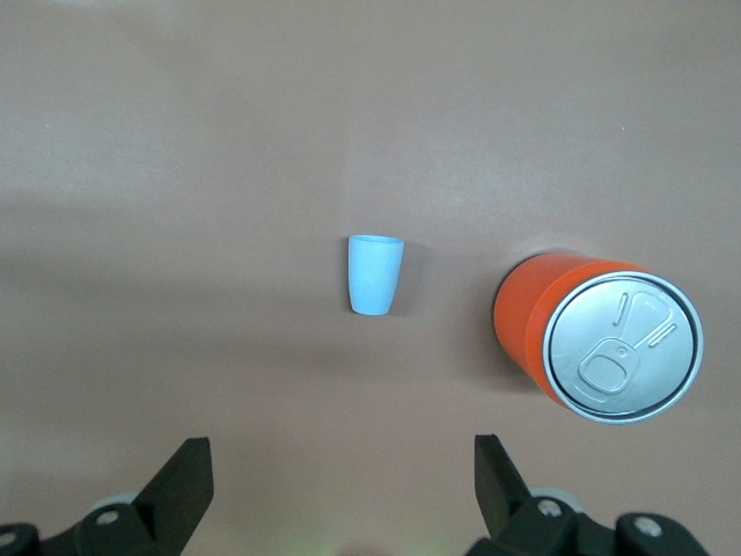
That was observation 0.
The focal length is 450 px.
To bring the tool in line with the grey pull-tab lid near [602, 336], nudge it right.
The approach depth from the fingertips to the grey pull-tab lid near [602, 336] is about 29.7 centimetres.
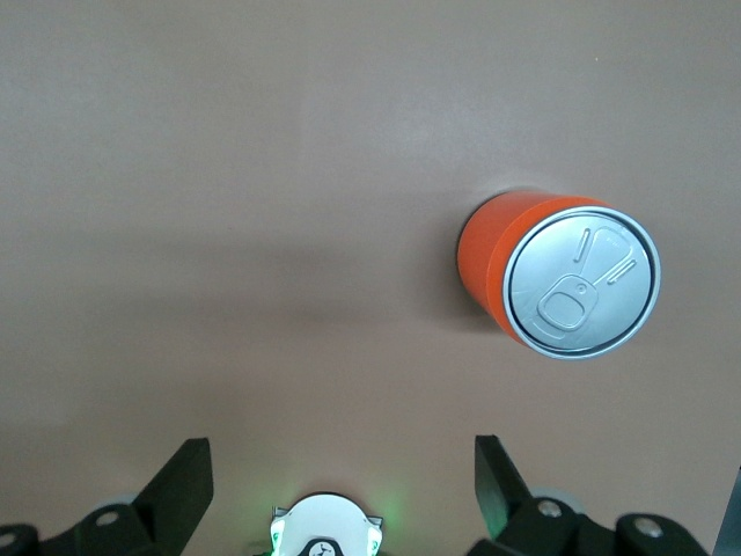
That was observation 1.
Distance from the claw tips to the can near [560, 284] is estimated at 36.6 centimetres.
